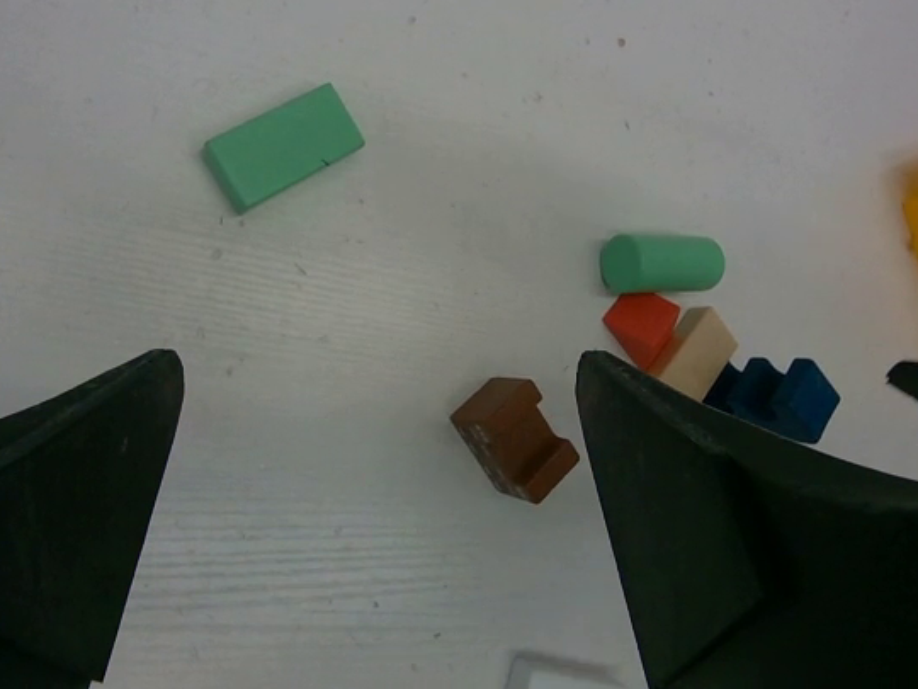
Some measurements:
To group a napkin with the green block at x=269, y=153, which side of the photo, right or left, should it be placed on?
1. left
2. right
1.

Which is nearer the right edge of the frame, the green block at x=269, y=153 or the brown notched wooden block at x=498, y=422?
1. the brown notched wooden block
2. the green block
1.

